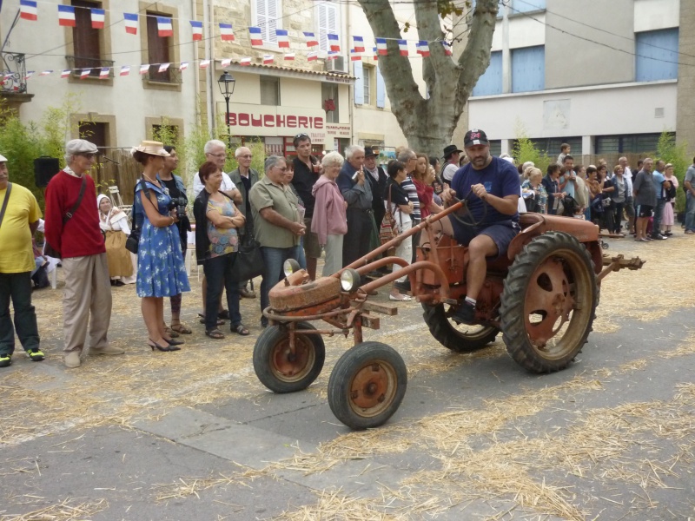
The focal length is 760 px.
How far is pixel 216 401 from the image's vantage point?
5.67 meters

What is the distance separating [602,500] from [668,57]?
1143 inches

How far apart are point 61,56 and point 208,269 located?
1628cm

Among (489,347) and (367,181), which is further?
(367,181)

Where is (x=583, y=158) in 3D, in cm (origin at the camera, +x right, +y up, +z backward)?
(957, 414, -3077)

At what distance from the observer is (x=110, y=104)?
22844 mm

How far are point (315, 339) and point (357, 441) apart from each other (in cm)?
122

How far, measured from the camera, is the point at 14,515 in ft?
12.6

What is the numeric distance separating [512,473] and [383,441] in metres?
0.90

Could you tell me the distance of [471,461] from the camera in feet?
14.3

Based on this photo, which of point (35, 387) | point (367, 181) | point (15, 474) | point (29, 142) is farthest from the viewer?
point (29, 142)

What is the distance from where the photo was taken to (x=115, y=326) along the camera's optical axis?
28.2ft

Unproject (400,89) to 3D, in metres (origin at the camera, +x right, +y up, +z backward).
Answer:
(0.97, 3.11, -13.79)

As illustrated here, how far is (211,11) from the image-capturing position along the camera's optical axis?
24.8m

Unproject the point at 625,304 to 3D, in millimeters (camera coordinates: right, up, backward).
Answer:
(3367, -530, -9164)

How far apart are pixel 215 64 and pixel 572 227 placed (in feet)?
68.1

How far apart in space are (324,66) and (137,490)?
27.9 meters

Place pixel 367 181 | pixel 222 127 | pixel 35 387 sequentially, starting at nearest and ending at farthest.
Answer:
pixel 35 387 < pixel 367 181 < pixel 222 127

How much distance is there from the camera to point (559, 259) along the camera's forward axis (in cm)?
633

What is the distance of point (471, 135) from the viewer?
6.22m

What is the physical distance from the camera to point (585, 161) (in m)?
30.7

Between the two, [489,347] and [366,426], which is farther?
[489,347]

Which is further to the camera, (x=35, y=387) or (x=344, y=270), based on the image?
(x=35, y=387)
